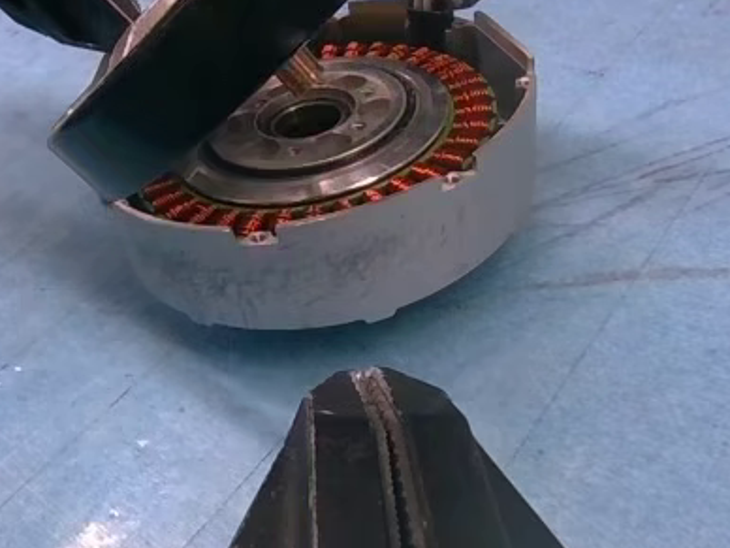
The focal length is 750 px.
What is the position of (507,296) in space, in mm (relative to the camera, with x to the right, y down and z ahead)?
(29, 5, 156)

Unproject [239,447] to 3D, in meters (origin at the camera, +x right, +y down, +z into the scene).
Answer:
(-0.023, 0.032, 0.136)

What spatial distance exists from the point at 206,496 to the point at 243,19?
0.080 m

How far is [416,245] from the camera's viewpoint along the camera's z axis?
0.134m

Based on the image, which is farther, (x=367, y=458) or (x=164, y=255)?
(x=164, y=255)

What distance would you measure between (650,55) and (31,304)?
0.181 meters

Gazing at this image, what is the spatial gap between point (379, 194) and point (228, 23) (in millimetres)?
46

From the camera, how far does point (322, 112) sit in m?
0.168

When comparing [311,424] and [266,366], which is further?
[266,366]

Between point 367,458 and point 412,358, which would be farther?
point 412,358

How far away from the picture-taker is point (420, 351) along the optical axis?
0.149m

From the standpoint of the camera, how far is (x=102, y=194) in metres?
0.130

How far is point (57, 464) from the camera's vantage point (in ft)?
0.454

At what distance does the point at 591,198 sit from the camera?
0.577ft

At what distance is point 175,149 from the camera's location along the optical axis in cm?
11.5

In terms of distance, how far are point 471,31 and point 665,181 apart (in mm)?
56

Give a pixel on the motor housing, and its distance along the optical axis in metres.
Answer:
(333, 226), 0.129 metres

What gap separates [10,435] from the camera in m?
0.145
